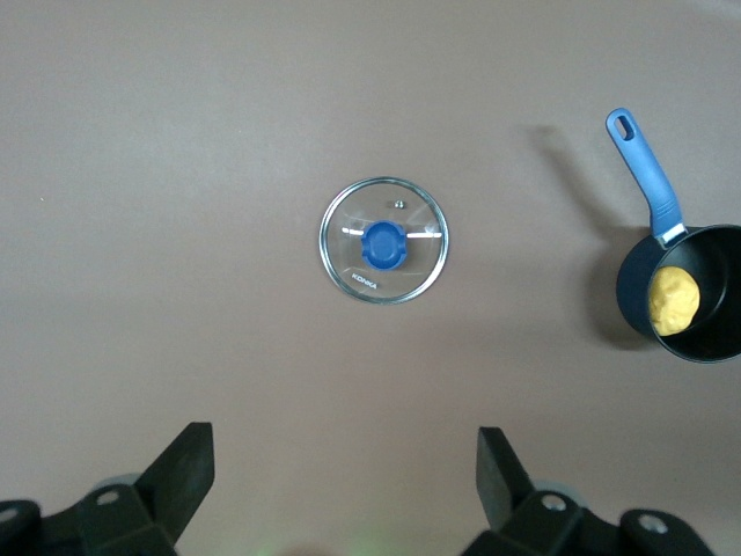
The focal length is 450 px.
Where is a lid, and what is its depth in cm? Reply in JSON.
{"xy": [383, 239], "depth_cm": 55.0}
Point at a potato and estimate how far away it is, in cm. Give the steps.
Location: (672, 299)
Edge pixels: (674, 266), (674, 334)
Apparent size = 334 - 266 = 68 px
Actual size: about 8.7 cm
Distance from the camera = focal length * actual size / apparent size = 450 * 8.7 / 68 = 57.6 cm
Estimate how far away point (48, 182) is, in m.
0.602
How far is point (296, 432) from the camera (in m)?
0.663
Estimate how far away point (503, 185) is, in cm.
59.9
